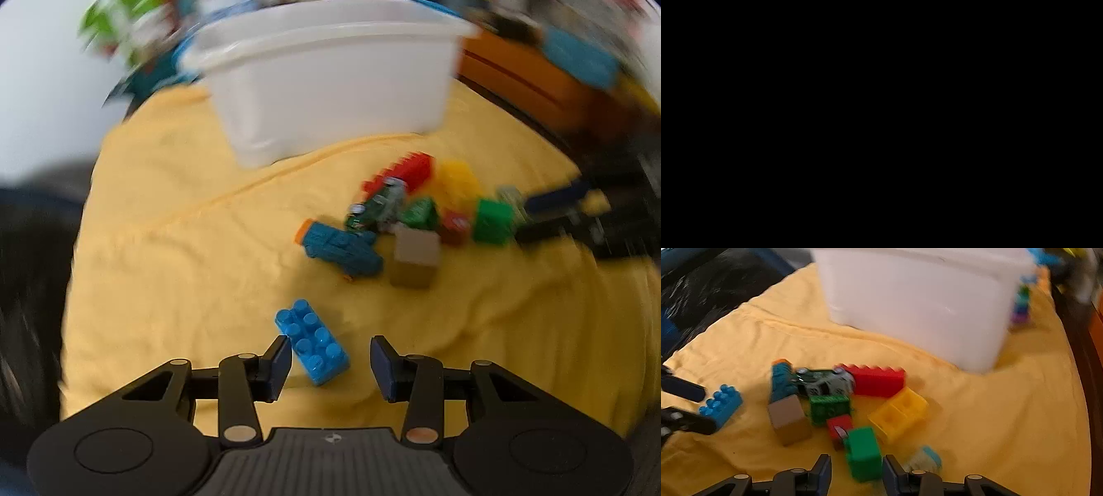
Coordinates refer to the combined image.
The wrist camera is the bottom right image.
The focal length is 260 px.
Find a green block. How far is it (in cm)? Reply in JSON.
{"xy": [862, 453], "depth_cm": 17.5}
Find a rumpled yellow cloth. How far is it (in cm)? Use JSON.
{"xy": [980, 410], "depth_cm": 22.1}
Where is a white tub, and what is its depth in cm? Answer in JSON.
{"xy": [914, 299], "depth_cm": 24.2}
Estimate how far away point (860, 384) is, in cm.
24.5
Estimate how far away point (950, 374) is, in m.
0.258
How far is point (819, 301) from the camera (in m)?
0.403
